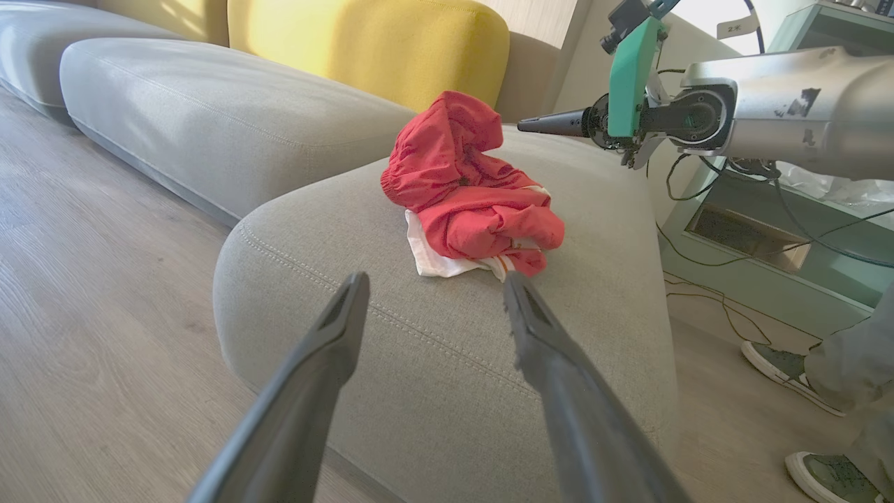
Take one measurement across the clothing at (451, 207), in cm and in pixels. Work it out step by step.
Real span ≈ 15.0 cm
Edges: (407, 236), (514, 167)
Span in pixels = √((514 - 407)² + (236 - 167)²) = 127 px
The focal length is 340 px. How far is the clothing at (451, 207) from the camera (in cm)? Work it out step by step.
Distance = focal length × real span / span in pixels = 340 × 15.0 / 127 = 40.2 cm
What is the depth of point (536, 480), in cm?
28.5
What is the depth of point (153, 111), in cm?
78.5
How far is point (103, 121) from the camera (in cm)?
91.4
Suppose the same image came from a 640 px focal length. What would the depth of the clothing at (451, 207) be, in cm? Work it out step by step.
Distance = focal length × real span / span in pixels = 640 × 15.0 / 127 = 75.6 cm
